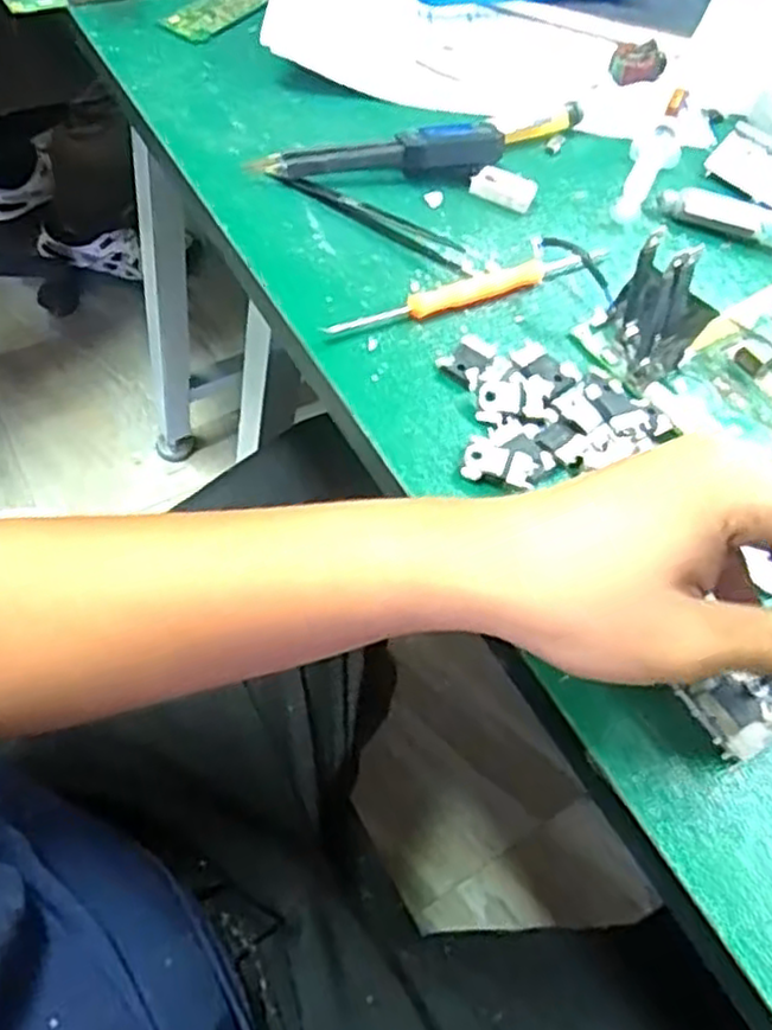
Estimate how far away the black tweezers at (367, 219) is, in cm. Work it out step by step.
Opposite edges: (288, 177), (472, 272)
Physical size across the view ≈ 11.1 cm
Size in pixels = √((472 − 288)² + (272 − 177)²) = 207 px
Focal length ≈ 820 px
Distance = focal length × physical size / size in pixels = 820 × 11.1 / 207 = 44.0 cm
